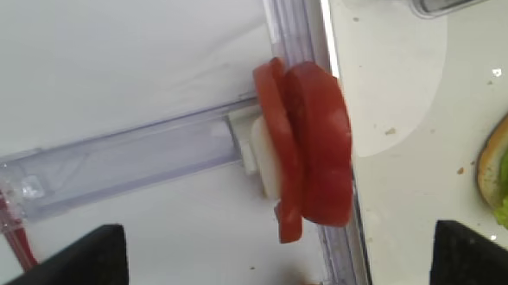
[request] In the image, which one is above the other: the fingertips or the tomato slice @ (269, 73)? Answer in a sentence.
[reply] In the image, the tomato slice @ (269, 73) is above the fingertips.
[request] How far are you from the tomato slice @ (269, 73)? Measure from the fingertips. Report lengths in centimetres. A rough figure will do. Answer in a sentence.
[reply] It's 10 centimeters.
